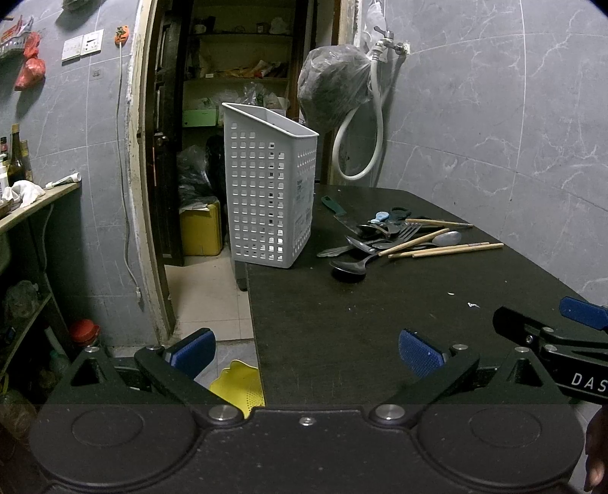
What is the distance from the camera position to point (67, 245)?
0.821 m

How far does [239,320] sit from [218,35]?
199.8 cm

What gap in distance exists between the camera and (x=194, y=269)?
174.3 cm

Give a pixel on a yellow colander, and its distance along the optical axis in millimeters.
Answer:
(238,388), 527 millimeters

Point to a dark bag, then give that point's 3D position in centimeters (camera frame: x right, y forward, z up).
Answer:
[334,84], at (7.9, 69.2, 50.6)

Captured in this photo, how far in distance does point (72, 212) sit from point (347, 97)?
1.043m

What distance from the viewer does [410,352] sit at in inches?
5.05

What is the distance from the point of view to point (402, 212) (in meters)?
0.525

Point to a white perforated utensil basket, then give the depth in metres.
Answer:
[270, 190], 0.276 metres

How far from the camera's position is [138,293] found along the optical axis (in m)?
1.005

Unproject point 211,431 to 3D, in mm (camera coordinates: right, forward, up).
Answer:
(-20, 51, -36)

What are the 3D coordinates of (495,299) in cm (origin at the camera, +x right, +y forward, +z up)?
(22.5, 28.3, -4.4)

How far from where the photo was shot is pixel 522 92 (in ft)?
1.163

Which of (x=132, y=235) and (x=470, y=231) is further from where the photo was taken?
(x=132, y=235)

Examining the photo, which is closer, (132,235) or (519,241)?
(519,241)

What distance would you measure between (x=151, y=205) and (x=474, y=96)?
1112 mm

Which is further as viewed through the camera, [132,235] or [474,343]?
[132,235]

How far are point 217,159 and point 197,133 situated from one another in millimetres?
313

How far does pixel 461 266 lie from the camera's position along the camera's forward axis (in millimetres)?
358

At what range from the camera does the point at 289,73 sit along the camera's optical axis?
5.777 ft
